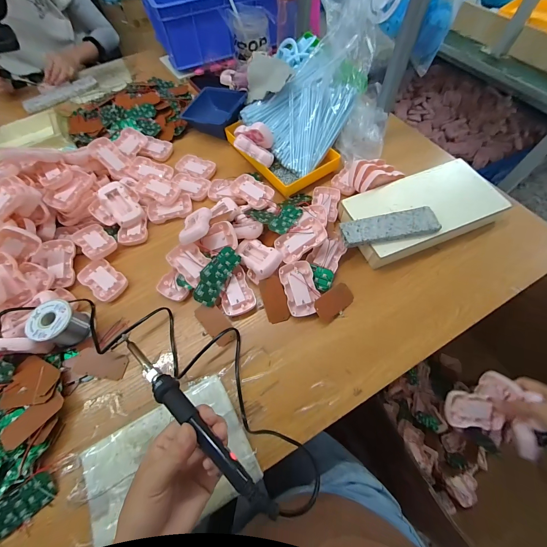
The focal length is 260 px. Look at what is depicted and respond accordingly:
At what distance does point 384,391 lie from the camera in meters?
1.01

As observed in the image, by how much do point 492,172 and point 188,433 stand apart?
137.4cm

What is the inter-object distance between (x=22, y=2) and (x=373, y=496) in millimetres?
1434

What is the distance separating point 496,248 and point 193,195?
0.58 meters

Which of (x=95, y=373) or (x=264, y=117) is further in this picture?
(x=264, y=117)

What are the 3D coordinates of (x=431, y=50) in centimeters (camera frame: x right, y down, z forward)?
(29.1, -41.4, 48.1)

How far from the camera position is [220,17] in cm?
66.5

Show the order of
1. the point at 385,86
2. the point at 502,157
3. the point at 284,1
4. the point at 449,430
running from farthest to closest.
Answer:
the point at 502,157, the point at 449,430, the point at 284,1, the point at 385,86

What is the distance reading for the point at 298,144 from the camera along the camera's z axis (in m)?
0.55

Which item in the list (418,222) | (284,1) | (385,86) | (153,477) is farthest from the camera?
(284,1)

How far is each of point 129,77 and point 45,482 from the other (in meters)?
1.02

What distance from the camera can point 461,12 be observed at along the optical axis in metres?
0.79

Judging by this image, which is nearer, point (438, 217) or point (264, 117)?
point (438, 217)

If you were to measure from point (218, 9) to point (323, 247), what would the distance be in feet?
2.27

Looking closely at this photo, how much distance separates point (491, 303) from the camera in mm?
432

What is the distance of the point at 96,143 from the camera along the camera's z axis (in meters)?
0.54

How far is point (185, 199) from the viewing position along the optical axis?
54.4cm

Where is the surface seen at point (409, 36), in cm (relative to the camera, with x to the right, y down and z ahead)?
(23.8, -41.5, 45.3)

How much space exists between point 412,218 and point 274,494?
0.48 meters

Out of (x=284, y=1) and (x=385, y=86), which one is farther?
(x=284, y=1)

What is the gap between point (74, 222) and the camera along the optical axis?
1.674 feet

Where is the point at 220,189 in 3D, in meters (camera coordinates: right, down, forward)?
(-0.111, -0.178, 0.547)

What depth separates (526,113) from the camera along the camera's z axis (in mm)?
1152
